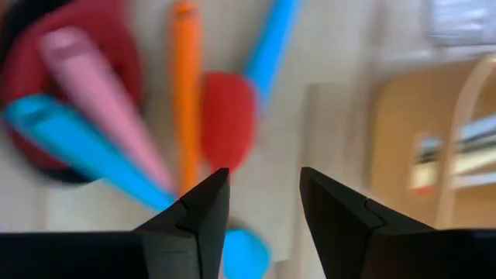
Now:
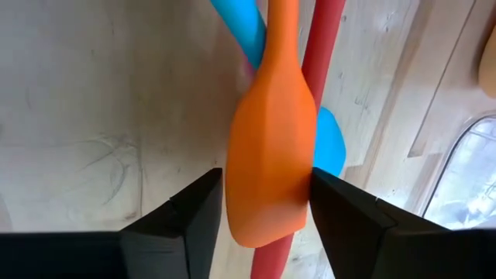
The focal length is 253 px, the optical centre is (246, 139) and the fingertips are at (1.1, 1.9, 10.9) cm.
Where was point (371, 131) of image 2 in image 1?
[289, 236]
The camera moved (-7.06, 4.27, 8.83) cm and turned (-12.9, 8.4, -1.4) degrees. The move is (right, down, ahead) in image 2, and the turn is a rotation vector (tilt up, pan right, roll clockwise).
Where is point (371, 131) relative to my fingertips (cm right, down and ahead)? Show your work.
Same point in image 1: (289, 236)
Lens distortion: small
Without the rotation = (289, 236) rotated by (12.9, -8.4, 1.4) degrees = (248, 175)
Parallax in x = 248 - 371 = -123 px
Pixels from centre = 248 - 246 = 2 px
Depth = (focal length · move right - pixels from centre · move ahead) / parallax = (253 · (-7.06) - 2 · 8.83) / (-123) = (-1786.18 - 17.66) / (-123) = -1803.84 / (-123) = 14.7 cm
Right of the camera = (x - centre x) · depth / focal length = (371 - 246) · 14.7 / 253 = 7.3 cm
Down from the camera = (y - centre y) · depth / focal length = (131 - 139) · 14.7 / 253 = -0.5 cm
From the fingertips = (right, down, depth) - fingertips = (7.3, -0.5, 14.7) - (1.1, 1.9, 10.9) = (6.2, -2.4, 3.8) cm
If I closed now, would that point be between the fingertips? no
